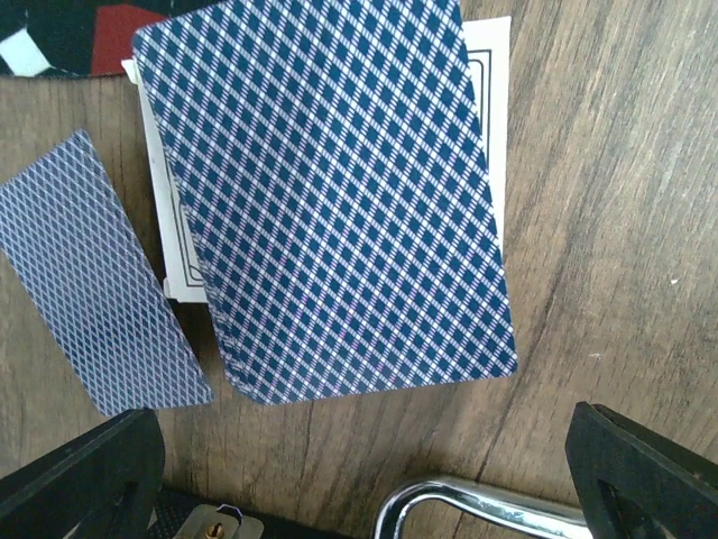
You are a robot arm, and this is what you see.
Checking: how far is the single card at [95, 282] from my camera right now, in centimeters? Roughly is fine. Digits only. 14
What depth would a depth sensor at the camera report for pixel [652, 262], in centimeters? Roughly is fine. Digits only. 12
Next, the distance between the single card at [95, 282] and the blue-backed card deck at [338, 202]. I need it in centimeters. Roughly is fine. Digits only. 9
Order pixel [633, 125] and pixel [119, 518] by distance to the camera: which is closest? pixel [119, 518]
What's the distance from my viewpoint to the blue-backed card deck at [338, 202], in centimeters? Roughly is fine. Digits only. 9
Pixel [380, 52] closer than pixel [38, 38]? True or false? true
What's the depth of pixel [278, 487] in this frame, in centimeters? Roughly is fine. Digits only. 16
